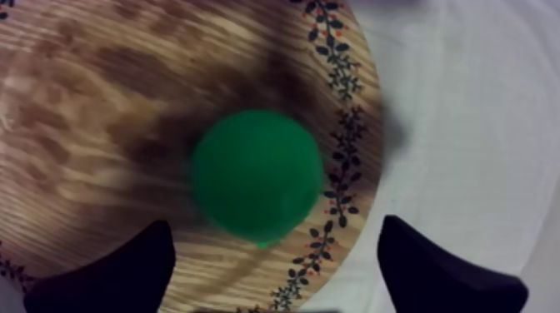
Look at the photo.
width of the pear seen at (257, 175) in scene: 6 cm
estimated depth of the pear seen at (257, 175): 14 cm
